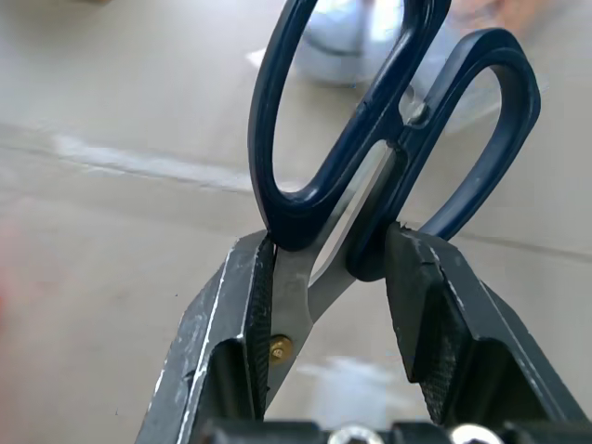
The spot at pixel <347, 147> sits 0.086m from the camera.
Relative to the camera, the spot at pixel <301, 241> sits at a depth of 0.089m.
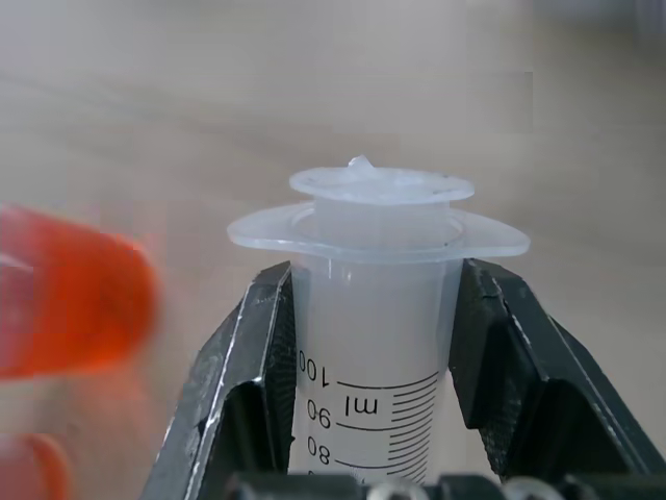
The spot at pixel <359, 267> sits 0.076m from the camera.
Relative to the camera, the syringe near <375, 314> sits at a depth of 0.078m.
